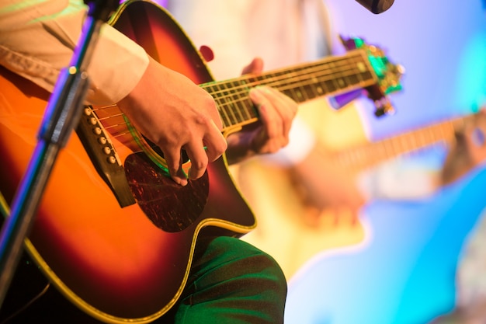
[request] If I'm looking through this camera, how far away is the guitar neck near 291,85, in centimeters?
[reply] Estimated at 104.5 centimeters.
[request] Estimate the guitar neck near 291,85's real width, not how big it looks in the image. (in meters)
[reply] About 0.043 meters, judging by the image.
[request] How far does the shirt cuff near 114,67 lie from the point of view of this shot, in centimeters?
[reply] 78.8 centimeters from the camera.
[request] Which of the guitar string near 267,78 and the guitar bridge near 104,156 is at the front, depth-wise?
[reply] It's the guitar bridge.
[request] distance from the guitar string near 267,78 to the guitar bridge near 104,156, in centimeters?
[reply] ~28.8 centimeters
